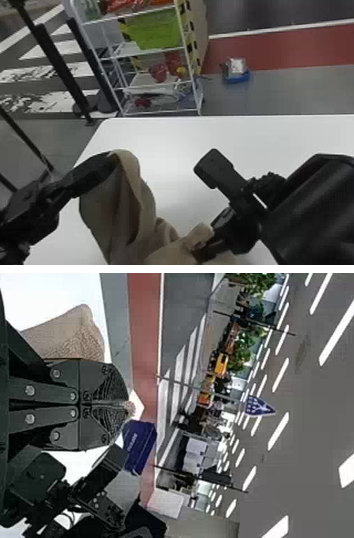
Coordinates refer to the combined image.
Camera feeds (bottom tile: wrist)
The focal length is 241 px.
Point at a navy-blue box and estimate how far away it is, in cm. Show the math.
Position in the image: (139, 450)
Edges: (139, 420), (139, 474)
Apparent size = 474 − 420 = 54 px
Physical size ≈ 57.6 cm
Distance = focal length × physical size / apparent size = 241 × 57.6 / 54 = 257.1 cm
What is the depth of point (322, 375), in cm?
422.1
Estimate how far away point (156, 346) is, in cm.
363.0
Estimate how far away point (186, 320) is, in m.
4.755
